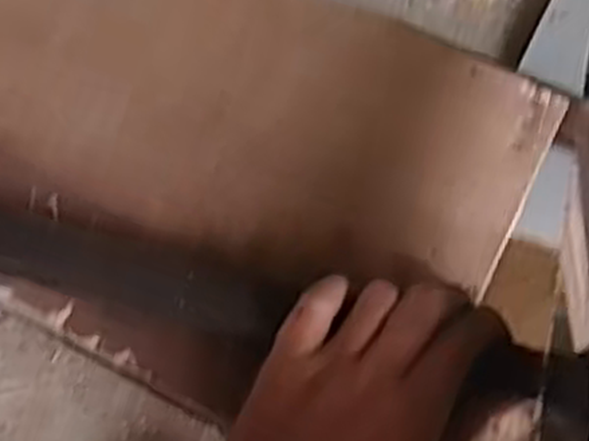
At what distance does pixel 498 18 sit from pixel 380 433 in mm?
453

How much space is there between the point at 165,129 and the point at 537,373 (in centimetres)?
20.9

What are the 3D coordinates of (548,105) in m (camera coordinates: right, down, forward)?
(0.128, -0.059, 0.505)

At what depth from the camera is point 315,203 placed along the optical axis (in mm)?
482

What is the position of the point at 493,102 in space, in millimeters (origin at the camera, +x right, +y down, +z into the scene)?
(100, -60, 502)

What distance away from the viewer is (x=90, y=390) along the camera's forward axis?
2.142 ft

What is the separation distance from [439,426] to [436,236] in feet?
0.340

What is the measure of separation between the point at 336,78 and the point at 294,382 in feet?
0.549

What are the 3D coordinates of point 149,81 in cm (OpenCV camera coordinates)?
(-7.5, -7.2, 50.1)

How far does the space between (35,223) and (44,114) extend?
0.192ft

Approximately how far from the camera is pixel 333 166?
0.489m

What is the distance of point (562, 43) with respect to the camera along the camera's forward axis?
0.737 meters

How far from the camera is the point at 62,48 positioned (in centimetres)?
50.3

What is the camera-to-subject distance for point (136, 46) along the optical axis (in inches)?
19.93

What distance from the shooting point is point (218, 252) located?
47.1 centimetres

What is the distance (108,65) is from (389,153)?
0.498 ft

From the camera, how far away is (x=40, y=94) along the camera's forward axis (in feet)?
1.621

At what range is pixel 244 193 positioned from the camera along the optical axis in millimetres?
483
